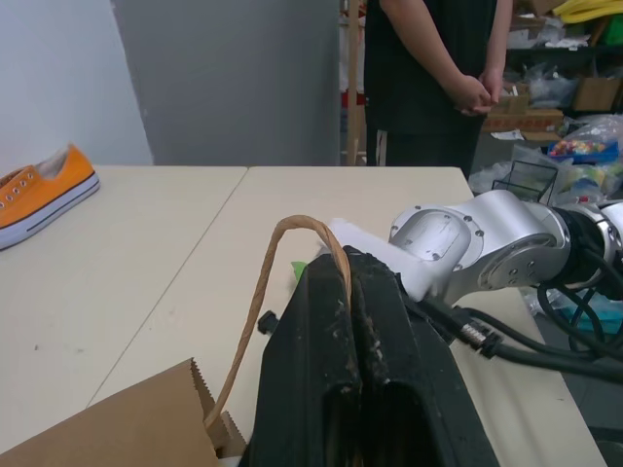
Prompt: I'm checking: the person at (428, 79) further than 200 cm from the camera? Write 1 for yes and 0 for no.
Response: 0

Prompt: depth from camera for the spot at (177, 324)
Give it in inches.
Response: 15.1 in or so.

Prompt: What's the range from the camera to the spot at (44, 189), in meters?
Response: The spot at (44, 189) sits about 0.578 m away.

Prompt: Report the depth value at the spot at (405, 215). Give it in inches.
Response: Roughly 9.8 in.

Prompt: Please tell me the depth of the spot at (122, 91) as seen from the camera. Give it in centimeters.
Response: 89.1 cm from the camera.

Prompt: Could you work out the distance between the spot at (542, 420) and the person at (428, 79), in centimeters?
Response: Best guess: 78.4 cm.

